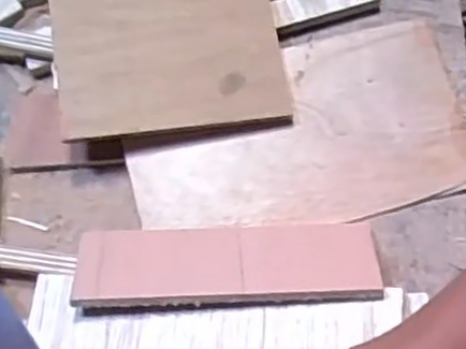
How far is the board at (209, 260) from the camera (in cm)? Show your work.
Edge pixels: (75, 270), (379, 260)
Actual size ≈ 24.0 cm
Size in pixels = √((379 - 75)² + (270 - 260)²) = 304 px
Focal length ≈ 730 px
Depth = focal length · actual size / size in pixels = 730 · 24.0 / 304 = 57.6 cm
